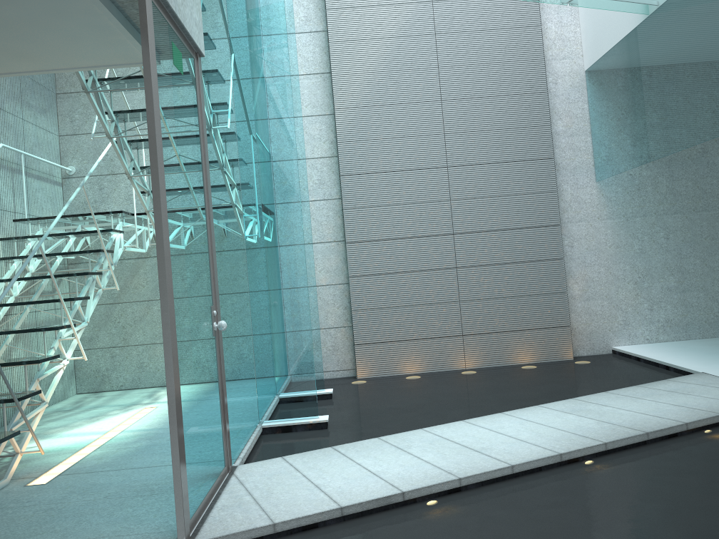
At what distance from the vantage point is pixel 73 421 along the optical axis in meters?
4.64

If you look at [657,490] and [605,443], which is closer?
[657,490]

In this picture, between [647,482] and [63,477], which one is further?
[63,477]

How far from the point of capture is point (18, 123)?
5.20m

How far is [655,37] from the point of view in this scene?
4636 mm

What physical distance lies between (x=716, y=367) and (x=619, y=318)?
143 centimetres

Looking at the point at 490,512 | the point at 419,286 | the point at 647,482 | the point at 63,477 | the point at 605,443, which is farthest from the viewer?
the point at 419,286

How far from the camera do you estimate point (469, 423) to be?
361 cm

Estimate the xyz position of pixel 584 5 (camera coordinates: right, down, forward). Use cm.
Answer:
(160, -188, 444)

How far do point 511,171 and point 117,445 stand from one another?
3985 millimetres

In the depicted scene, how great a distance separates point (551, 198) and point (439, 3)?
6.87ft

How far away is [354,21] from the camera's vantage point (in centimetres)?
580

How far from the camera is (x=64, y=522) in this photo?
8.50 feet

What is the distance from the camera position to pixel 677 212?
6.01m

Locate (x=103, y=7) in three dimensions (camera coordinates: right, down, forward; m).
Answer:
(-0.98, -1.00, 2.39)

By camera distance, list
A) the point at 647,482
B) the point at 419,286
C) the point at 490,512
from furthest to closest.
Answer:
the point at 419,286 > the point at 647,482 > the point at 490,512

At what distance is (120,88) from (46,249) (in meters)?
2.42

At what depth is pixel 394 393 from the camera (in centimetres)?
495

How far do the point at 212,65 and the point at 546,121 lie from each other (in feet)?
11.4

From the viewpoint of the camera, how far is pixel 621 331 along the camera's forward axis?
600cm

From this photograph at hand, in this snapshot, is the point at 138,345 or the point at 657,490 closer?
the point at 657,490

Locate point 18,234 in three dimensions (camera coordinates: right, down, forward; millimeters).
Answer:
(-2735, -284, 5068)

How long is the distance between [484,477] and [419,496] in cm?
32
